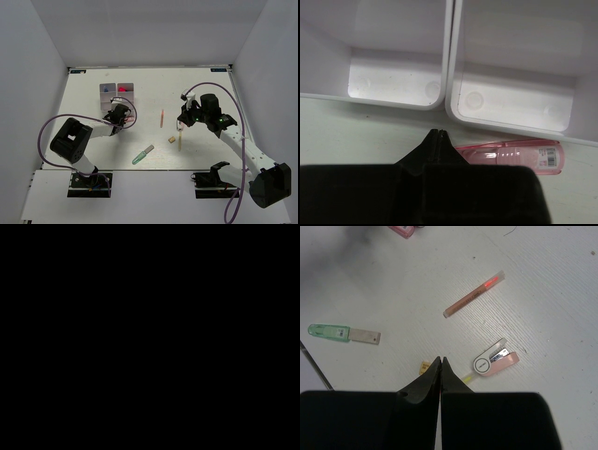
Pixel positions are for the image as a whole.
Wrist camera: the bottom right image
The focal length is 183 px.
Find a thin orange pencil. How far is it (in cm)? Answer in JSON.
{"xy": [473, 294], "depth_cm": 29.8}
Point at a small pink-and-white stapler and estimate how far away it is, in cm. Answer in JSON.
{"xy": [495, 363], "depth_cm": 26.9}
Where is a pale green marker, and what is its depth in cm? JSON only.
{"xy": [343, 333], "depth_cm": 31.9}
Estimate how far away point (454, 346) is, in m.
0.303
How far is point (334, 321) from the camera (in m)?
0.339
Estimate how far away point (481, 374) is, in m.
0.292
